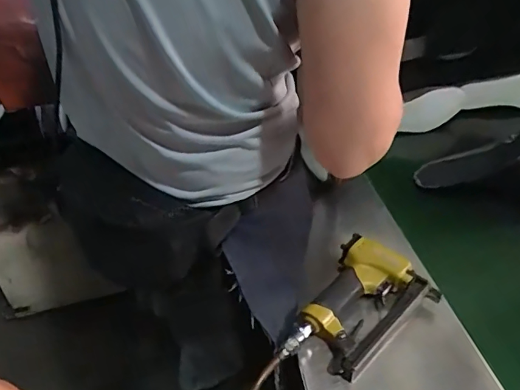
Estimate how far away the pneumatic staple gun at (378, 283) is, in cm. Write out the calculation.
Edges: (402, 255), (329, 372)
True size ~ 18.2 cm
Size in pixels = sqrt((402 - 329)**2 + (372 - 255)**2) = 138 px
Focal length ~ 450 px
Depth = focal length * true size / size in pixels = 450 * 18.2 / 138 = 59.3 cm
